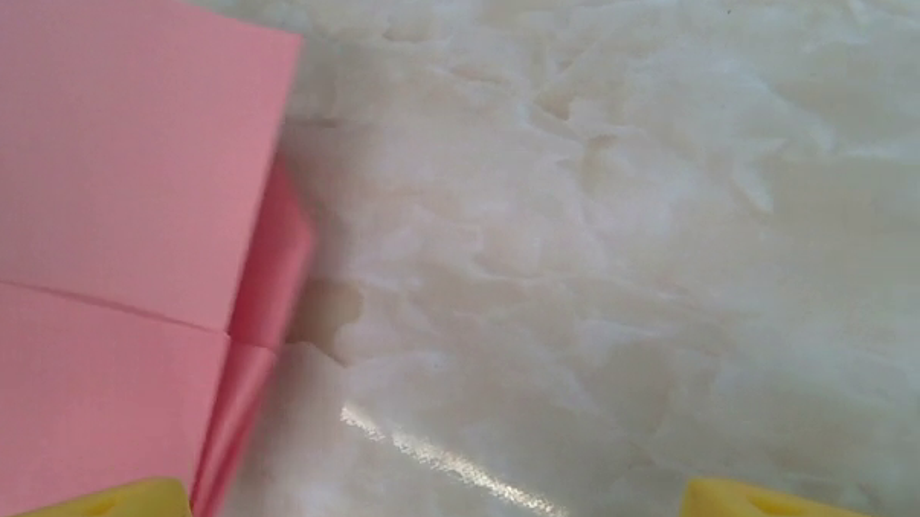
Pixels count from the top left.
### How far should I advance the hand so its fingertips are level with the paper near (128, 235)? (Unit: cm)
I'd say 7 centimetres.

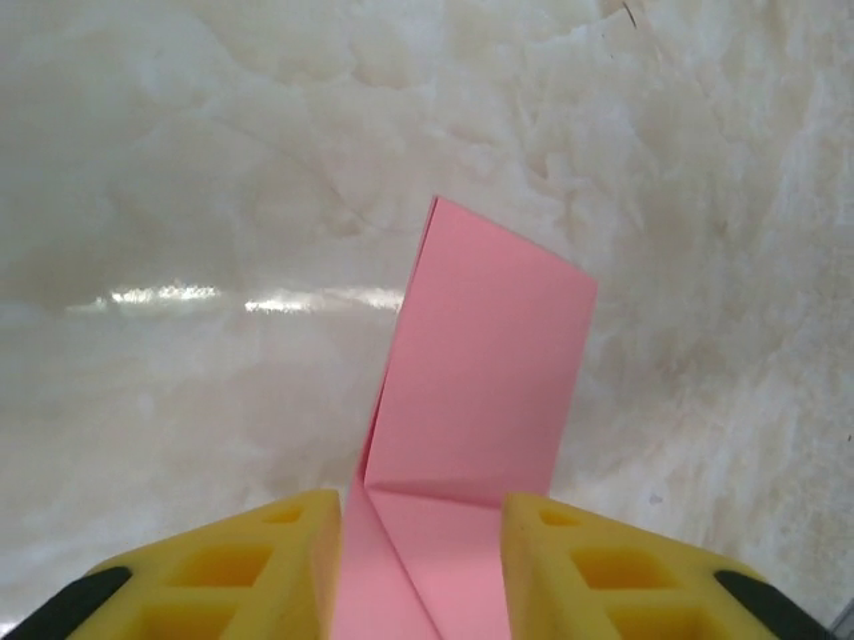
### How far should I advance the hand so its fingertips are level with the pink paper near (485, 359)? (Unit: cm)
I'd say 10 centimetres.

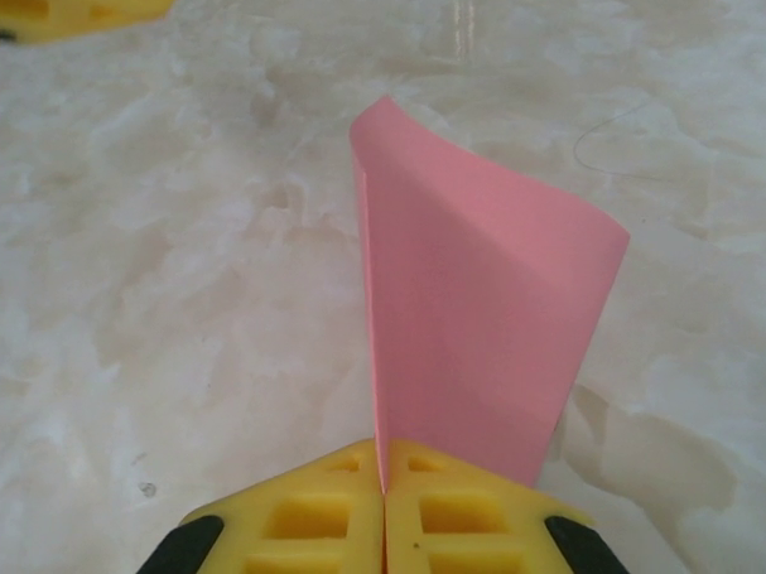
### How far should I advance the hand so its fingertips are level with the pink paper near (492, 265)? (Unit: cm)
I'd say 7 centimetres.

